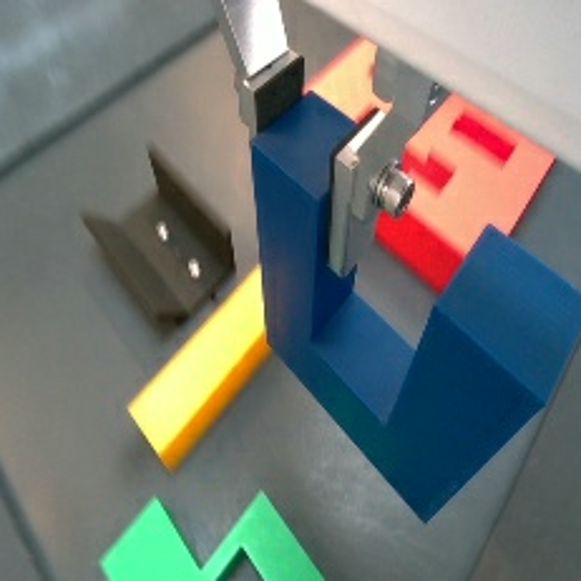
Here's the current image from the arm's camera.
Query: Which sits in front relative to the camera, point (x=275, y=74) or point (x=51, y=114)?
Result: Point (x=275, y=74), it seems.
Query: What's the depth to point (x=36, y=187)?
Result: I'd estimate 436 millimetres.
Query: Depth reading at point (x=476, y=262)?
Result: It's roughly 116 millimetres from the lens.
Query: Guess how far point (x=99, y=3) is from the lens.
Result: Somewhere near 488 millimetres.
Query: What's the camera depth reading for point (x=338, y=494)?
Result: It's roughly 303 millimetres from the lens.
